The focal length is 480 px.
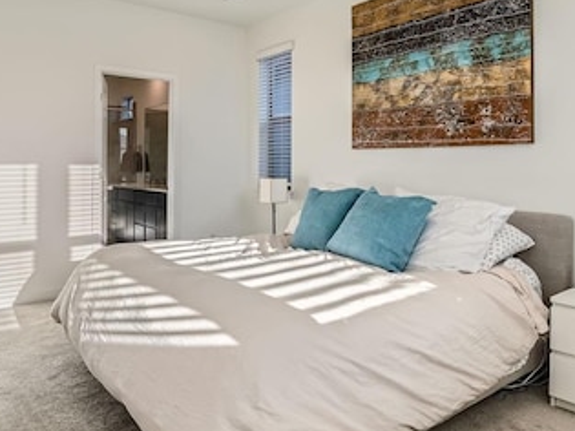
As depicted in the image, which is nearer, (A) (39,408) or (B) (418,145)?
(A) (39,408)

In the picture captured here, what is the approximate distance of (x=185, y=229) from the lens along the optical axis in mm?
4993

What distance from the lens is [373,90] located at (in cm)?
379

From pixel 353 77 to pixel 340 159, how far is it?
71cm

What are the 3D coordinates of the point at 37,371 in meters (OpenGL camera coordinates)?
(-1.43, -0.88, -2.89)

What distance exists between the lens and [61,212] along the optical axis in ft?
14.0

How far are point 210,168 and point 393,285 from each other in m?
3.26

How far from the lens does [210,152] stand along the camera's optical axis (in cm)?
510

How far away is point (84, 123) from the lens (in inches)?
170

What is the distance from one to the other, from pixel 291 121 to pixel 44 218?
2.39 m

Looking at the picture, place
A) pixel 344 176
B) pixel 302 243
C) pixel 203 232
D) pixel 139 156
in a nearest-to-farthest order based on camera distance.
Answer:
1. pixel 302 243
2. pixel 344 176
3. pixel 203 232
4. pixel 139 156

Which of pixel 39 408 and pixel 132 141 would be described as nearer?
pixel 39 408

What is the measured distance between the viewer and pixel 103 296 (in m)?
2.36

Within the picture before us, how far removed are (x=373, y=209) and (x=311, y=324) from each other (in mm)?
1382

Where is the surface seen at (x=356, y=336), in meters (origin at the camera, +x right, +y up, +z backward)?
(0.24, -0.42, -1.72)

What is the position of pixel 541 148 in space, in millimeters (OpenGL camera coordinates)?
(1526, 407, -2852)

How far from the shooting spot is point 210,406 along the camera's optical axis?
1479 mm

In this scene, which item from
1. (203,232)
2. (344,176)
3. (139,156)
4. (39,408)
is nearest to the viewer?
(39,408)

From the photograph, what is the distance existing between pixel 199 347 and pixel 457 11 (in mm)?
2756

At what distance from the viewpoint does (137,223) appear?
5.98 m

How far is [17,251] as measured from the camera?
412 centimetres

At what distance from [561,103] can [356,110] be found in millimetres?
1599

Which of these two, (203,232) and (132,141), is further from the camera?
(132,141)
